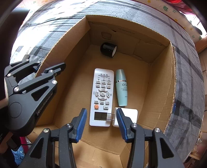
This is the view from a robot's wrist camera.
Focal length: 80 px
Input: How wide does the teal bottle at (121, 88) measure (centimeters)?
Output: 2.5 centimeters
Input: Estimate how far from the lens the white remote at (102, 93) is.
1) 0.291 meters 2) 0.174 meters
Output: 2) 0.174 meters
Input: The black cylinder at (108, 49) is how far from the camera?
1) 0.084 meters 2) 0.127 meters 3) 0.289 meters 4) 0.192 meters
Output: 4) 0.192 meters
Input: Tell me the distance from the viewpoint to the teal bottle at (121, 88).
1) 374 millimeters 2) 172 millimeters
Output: 2) 172 millimeters
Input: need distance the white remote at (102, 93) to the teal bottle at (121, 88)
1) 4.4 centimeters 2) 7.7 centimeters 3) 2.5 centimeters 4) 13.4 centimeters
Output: 1) 4.4 centimeters
